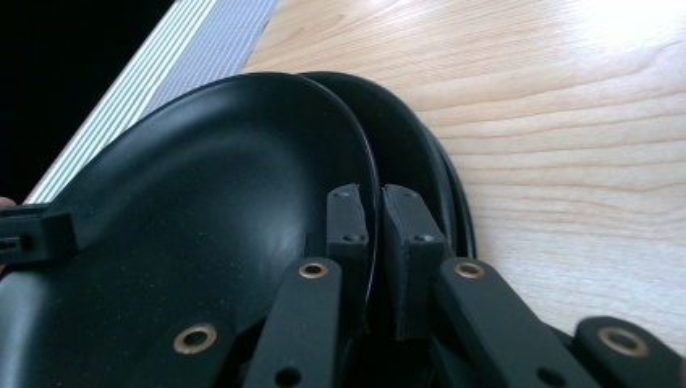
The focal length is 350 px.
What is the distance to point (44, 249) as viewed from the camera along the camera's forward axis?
183 mm

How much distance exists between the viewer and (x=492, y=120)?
6.23 inches

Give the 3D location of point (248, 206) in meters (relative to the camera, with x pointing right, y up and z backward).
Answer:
(-0.048, -0.006, -0.178)

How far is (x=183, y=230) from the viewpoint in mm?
190

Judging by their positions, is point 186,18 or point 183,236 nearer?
point 183,236

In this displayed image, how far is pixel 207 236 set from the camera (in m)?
0.182

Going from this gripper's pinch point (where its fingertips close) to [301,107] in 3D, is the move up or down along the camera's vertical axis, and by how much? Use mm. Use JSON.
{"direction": "up", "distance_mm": 48}

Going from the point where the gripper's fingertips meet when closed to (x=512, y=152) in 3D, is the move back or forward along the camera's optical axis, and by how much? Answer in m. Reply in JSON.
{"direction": "forward", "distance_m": 0.033}

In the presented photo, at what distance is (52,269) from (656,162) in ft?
0.931

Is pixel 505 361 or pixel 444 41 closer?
pixel 505 361

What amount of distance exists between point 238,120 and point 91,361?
0.140 m

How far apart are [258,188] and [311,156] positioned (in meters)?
0.036

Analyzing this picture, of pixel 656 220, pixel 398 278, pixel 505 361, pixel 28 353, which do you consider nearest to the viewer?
pixel 505 361

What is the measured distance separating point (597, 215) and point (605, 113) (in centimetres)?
4.4

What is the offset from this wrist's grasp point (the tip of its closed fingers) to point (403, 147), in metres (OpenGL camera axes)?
(0.012, 0.022, -0.007)

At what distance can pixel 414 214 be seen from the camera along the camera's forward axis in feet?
0.280

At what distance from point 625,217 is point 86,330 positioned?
23.8 cm

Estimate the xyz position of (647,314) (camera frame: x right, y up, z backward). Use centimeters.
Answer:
(8.7, -3.4, -10.0)

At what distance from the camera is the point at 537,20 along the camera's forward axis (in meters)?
0.175

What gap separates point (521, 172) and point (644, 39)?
75 mm

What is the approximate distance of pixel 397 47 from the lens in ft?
0.723

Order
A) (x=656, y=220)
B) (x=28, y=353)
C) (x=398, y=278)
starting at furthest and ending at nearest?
(x=28, y=353) > (x=656, y=220) > (x=398, y=278)

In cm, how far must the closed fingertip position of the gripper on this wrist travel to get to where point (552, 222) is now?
6.7

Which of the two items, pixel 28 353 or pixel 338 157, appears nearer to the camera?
pixel 338 157

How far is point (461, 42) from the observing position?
0.636ft

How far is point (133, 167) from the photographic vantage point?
8.43 inches

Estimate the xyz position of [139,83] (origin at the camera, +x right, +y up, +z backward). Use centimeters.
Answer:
(-26.2, 14.3, -45.2)
